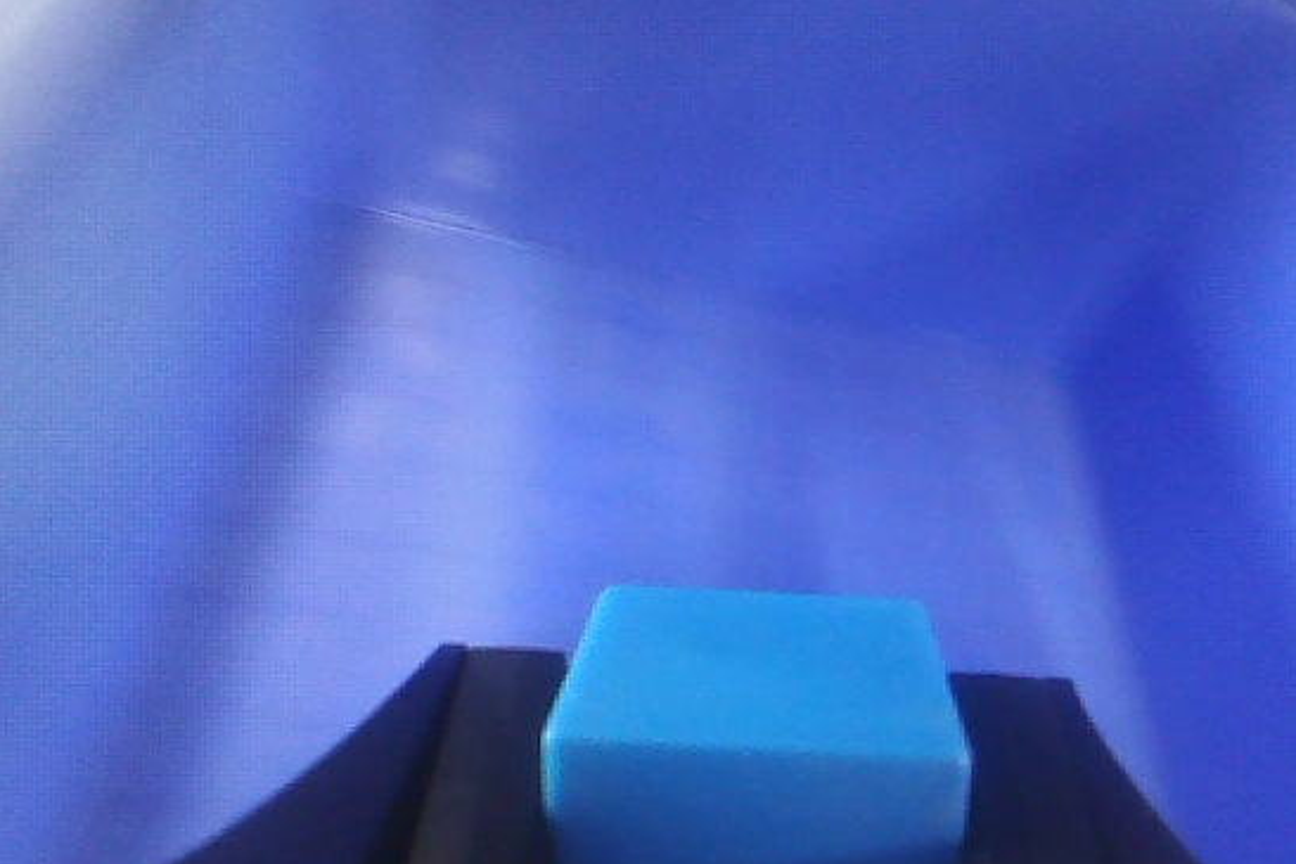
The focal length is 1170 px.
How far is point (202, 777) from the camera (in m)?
0.292
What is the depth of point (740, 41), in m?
0.386
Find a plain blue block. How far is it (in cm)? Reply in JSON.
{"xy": [754, 787], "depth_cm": 9.2}
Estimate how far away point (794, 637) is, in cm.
10.5
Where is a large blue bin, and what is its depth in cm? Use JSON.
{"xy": [709, 360], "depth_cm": 44.2}
